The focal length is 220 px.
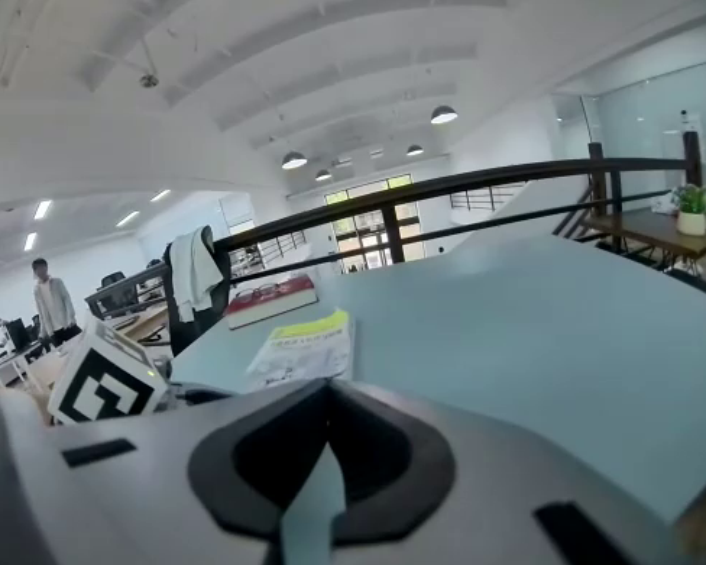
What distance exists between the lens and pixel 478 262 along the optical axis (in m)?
0.590

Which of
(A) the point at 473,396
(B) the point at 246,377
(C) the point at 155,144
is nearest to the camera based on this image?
(A) the point at 473,396

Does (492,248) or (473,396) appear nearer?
(473,396)

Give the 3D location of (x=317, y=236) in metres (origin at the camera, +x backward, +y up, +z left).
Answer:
(-6.628, 1.425, 1.101)

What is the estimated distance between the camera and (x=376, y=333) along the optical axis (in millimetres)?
399

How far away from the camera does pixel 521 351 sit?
0.258m

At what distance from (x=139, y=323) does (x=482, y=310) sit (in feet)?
4.771

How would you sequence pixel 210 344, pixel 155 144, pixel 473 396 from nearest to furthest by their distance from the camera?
1. pixel 473 396
2. pixel 210 344
3. pixel 155 144

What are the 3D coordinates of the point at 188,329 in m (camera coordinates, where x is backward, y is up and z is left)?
(-0.922, -0.247, 0.825)

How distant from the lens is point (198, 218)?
4654 millimetres

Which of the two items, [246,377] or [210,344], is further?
[210,344]

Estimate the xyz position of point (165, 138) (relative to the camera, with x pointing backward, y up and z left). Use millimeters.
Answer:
(-2335, 2294, 2940)

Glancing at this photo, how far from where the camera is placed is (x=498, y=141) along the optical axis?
3784mm

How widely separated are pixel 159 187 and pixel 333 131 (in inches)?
173.87

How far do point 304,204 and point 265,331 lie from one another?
647.5cm

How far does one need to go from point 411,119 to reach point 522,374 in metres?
6.663

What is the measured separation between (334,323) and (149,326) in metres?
1.147

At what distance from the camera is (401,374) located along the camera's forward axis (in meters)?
0.290

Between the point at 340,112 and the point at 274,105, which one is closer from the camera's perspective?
the point at 274,105

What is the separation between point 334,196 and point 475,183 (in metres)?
6.164

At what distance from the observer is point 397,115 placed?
471.9cm

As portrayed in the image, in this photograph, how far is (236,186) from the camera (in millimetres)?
4174

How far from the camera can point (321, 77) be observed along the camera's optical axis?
10.182 feet
